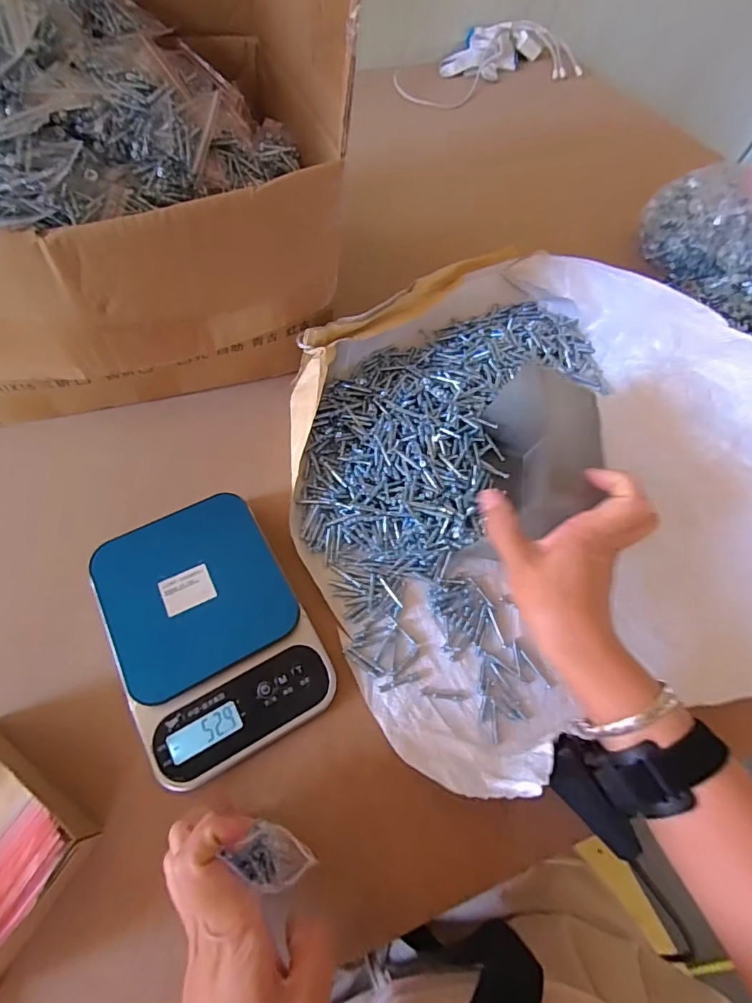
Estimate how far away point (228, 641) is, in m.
0.368
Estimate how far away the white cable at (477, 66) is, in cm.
97.3
